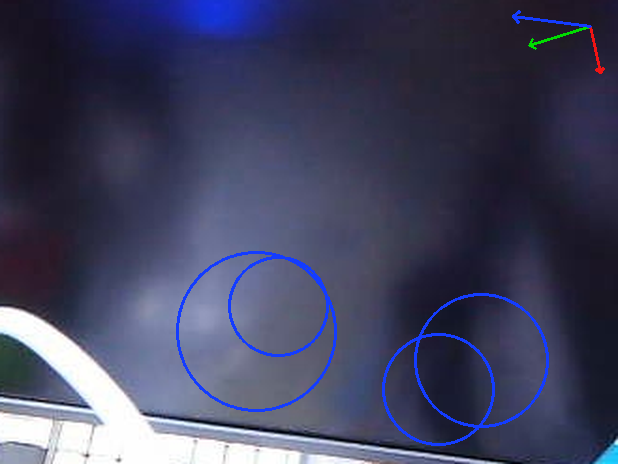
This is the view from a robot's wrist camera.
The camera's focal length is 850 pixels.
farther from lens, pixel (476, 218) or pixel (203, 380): pixel (203, 380)
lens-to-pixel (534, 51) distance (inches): 8.1
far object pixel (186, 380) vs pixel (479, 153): pixel (186, 380)
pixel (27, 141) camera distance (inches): 9.6
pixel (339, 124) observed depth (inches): 9.0
